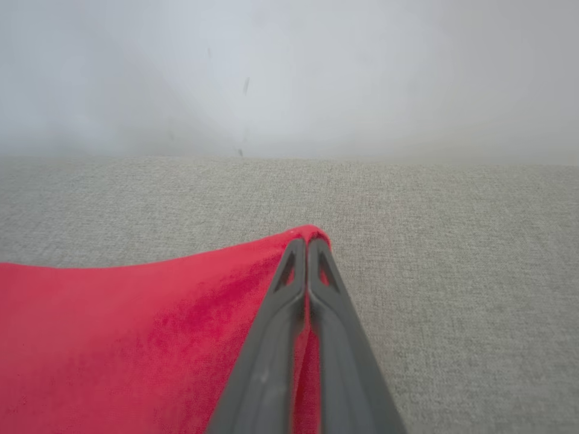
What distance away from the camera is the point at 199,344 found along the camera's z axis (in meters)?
0.128

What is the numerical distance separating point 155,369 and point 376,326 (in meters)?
0.093

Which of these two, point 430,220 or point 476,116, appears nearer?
point 430,220

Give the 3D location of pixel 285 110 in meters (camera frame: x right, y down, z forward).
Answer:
(-0.004, -0.119, 0.329)

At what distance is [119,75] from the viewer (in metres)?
0.331

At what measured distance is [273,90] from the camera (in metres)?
0.314

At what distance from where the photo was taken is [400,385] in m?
0.105

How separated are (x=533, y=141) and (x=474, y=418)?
1.077 ft

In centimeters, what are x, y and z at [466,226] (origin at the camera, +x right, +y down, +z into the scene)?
(9.8, 0.6, 15.5)

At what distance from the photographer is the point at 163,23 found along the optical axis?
0.930 feet

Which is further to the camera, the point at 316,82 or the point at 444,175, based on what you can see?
the point at 316,82

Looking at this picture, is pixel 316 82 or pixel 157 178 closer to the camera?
pixel 157 178

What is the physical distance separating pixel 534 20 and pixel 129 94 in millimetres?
410

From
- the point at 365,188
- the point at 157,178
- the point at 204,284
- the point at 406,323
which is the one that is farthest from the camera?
the point at 157,178

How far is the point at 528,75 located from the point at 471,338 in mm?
276

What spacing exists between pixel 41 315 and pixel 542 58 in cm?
40.6

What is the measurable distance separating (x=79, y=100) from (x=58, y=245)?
27.7cm

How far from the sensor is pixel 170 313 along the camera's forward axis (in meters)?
0.137

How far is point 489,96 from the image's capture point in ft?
0.900

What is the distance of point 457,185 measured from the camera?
181mm

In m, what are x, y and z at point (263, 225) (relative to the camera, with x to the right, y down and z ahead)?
(-0.014, 0.005, 0.169)

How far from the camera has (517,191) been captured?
0.173 m

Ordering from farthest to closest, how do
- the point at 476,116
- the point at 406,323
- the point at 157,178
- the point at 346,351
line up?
the point at 476,116
the point at 157,178
the point at 406,323
the point at 346,351
